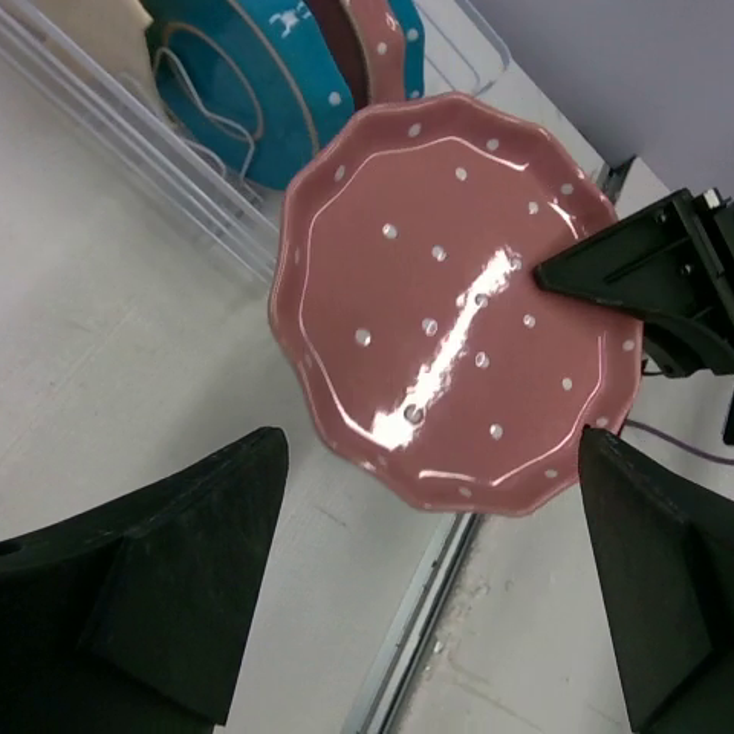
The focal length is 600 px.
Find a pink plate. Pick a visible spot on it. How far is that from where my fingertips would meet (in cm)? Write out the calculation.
Where the fingertips would meet: at (430, 441), depth ≈ 14.9 cm
Pink plate: at (454, 378), depth ≈ 27.2 cm
Forward = object depth − fingertip depth = 27.2 − 14.9 = 12.3 cm
Right of the fingertips ≈ 0.6 cm
Down from the fingertips ≈ -1.5 cm
Total distance = √(forward² + right² + down²) = √(12.3² + 0.6² + (-1.5)²) = 12.4 cm
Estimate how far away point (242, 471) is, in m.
0.119
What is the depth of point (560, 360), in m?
0.297
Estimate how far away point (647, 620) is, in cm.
9.9
